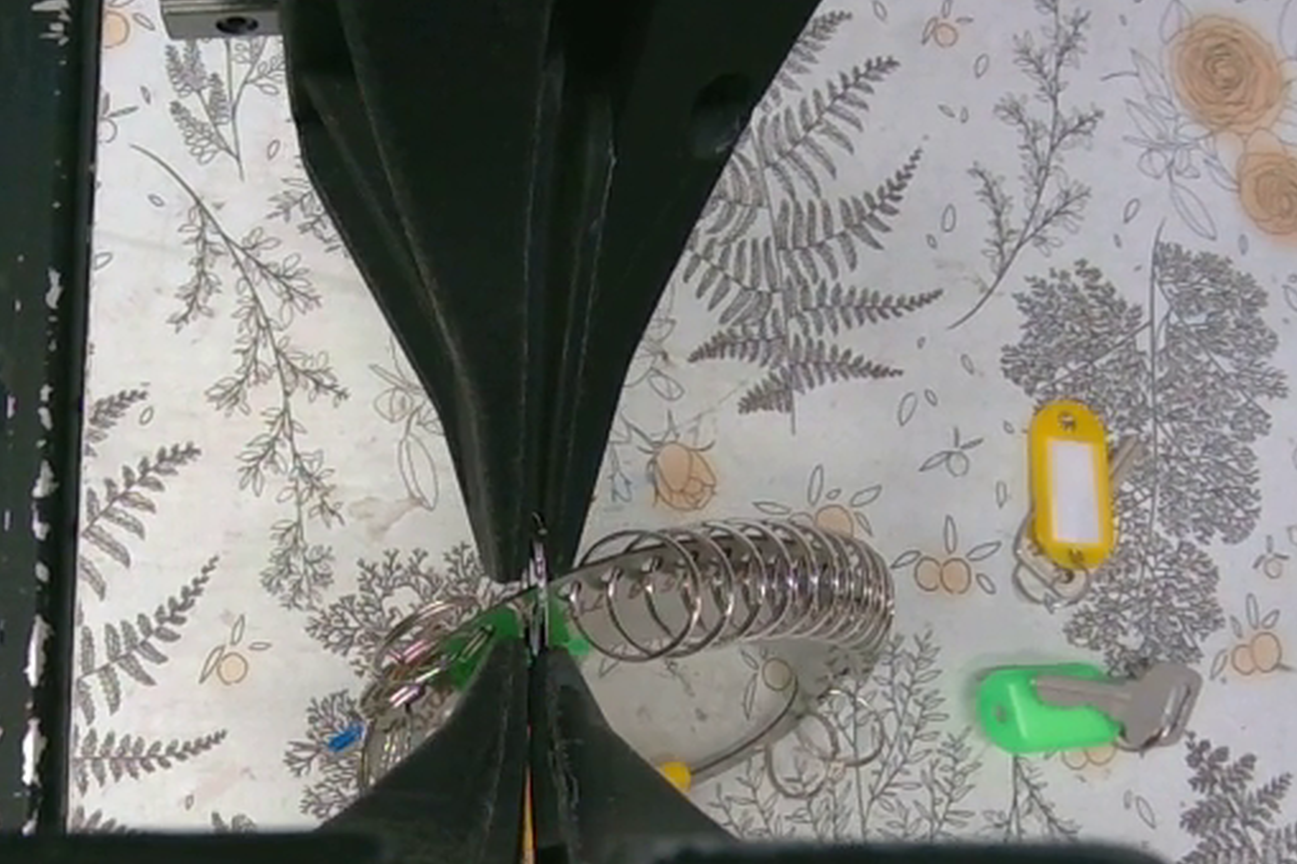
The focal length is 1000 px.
Operator: To fix the centring error on the green-tagged key at 1023,725, should the camera be rotated left or right?
Robot: right
Operator: To push the yellow tag at 1074,518 out of the shot without it ever being centred, should the camera turn right or left?
Robot: left
Operator: Moving sideways at a steady speed, the yellow tag at 1074,518 would exit the picture slowest by heading which way, left or right?
Robot: left
